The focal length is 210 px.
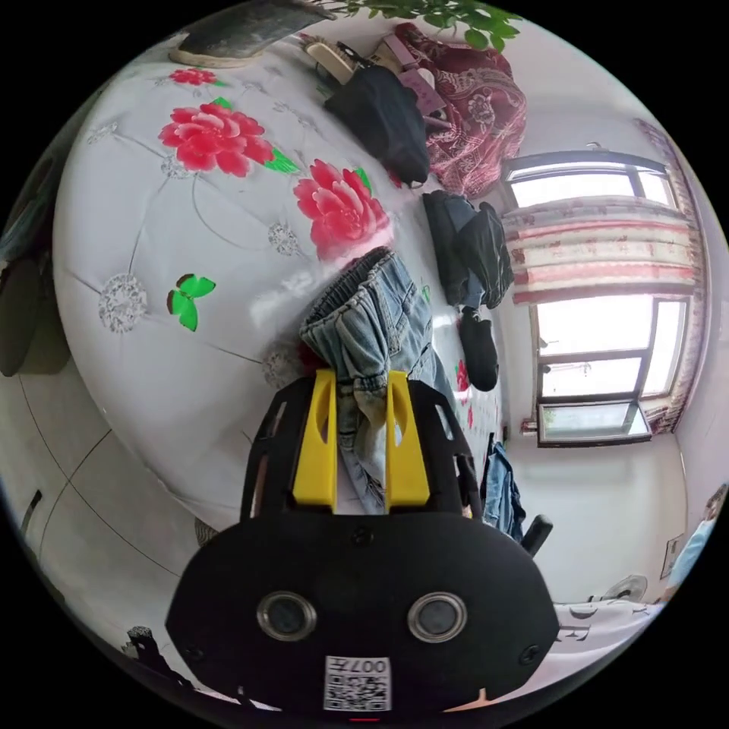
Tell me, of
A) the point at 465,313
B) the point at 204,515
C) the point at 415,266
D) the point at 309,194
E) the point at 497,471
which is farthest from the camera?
the point at 497,471

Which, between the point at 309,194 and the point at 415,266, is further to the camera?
the point at 415,266

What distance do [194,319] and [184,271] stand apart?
3.2 cm

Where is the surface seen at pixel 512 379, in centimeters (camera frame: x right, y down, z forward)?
(138.3, 7.9, 176.8)

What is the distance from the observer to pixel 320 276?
0.621ft

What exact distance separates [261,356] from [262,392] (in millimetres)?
25

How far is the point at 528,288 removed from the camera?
4.081ft

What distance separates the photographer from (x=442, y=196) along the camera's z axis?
44.2 cm

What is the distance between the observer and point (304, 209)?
173 mm

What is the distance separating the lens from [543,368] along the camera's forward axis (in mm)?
1795

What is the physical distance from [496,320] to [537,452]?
5.335ft

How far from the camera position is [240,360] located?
0.127 metres

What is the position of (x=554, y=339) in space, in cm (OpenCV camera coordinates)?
(186.6, -30.9, 163.0)

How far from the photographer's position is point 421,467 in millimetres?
71

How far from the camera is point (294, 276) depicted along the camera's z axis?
0.543ft

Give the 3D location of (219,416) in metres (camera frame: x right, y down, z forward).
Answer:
(-0.092, 0.028, 0.113)

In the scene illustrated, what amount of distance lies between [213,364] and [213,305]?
0.038 m

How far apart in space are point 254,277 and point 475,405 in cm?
81.4

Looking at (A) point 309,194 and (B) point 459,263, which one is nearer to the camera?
(A) point 309,194

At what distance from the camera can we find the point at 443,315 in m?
0.488

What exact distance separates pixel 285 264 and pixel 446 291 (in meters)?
0.451

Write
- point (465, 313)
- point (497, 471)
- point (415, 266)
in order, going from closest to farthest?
point (415, 266) < point (465, 313) < point (497, 471)

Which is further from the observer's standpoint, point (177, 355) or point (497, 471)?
point (497, 471)
